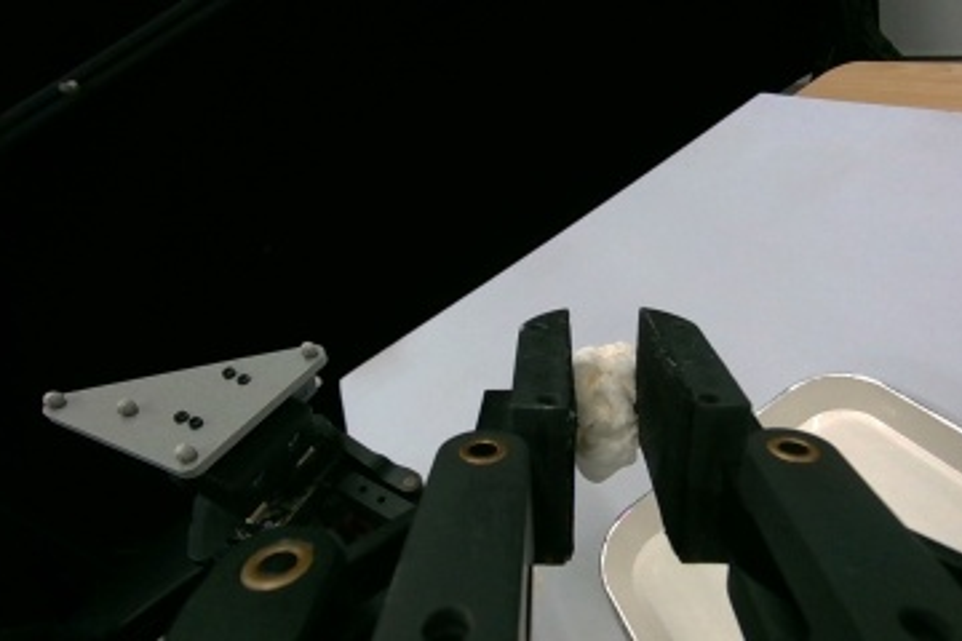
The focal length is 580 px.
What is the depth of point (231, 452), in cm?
19.8
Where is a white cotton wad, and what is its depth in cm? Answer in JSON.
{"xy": [599, 364], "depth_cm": 9.7}
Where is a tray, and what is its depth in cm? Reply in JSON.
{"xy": [955, 487], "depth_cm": 22.1}
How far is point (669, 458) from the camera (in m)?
0.079
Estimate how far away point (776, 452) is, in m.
0.067
